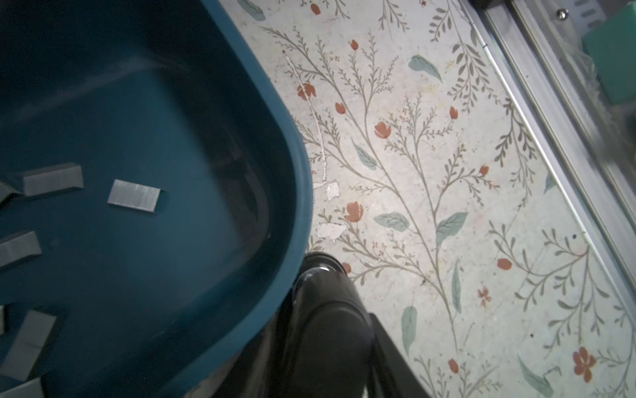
Query: How far off is the point at x=129, y=118 from whoever took this picture, in centimetres? A rough figure will do. Spell it out.
Result: Thirteen centimetres
Query: Who's farther from the camera here, the point at x=164, y=241 or the point at x=469, y=153?
Result: The point at x=469, y=153
Query: Can you estimate how far the point at x=469, y=153 is from the point at x=129, y=118, in centimetres? A rough figure will do. Spell it out.
Result: Twenty-two centimetres
